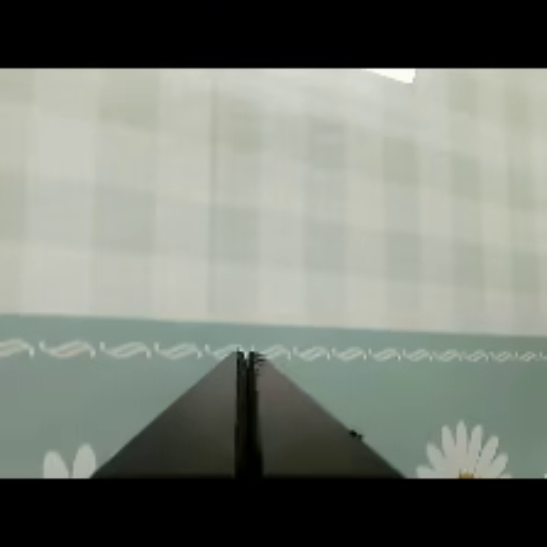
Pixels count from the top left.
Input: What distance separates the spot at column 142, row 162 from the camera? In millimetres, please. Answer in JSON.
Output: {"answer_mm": 378}
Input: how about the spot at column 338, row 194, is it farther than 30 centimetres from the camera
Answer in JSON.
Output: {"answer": true}
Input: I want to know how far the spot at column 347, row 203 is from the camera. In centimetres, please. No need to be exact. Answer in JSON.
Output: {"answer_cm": 46}
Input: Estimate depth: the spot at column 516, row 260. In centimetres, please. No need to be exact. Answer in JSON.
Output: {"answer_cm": 56}
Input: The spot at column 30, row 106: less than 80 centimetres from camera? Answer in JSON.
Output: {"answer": true}
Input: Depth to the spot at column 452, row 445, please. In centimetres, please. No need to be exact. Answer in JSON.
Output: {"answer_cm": 49}
